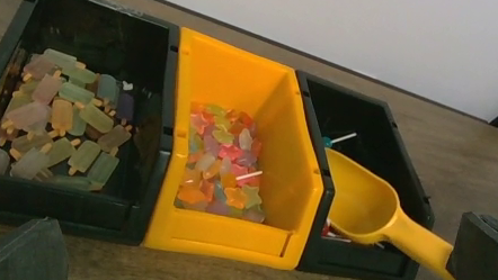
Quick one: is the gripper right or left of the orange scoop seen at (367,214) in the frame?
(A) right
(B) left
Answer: B
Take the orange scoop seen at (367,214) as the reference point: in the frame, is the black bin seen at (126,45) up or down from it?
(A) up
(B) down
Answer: A
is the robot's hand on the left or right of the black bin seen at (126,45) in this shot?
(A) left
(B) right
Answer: B
